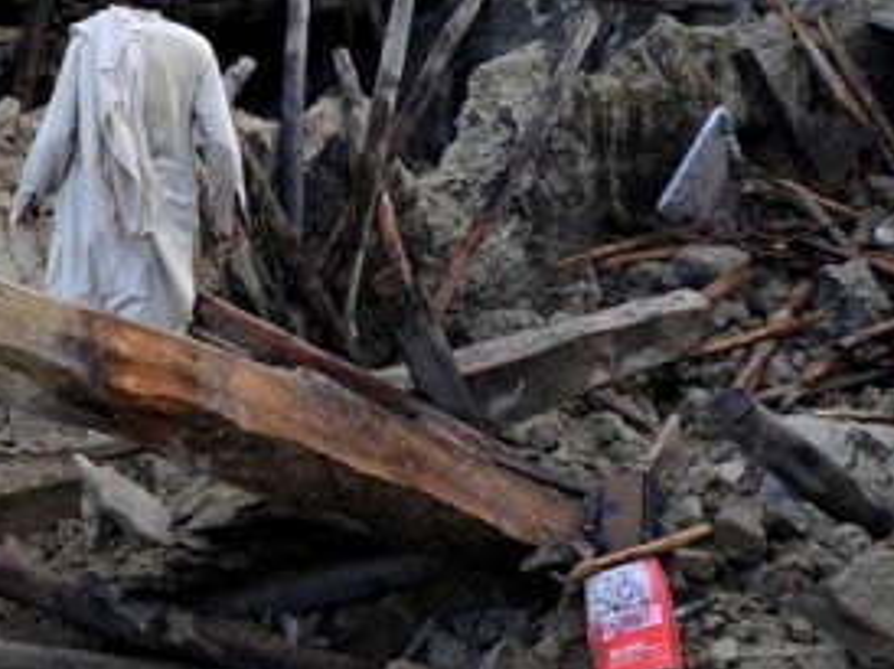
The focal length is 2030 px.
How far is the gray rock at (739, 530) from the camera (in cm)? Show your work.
Edges: (741, 496), (741, 561)
Physical size ≈ 15.4 cm
Size in the image = 561 - 496 = 65 px
Depth = focal length · physical size / size in the image = 2030 · 15.4 / 65 = 481.0 cm
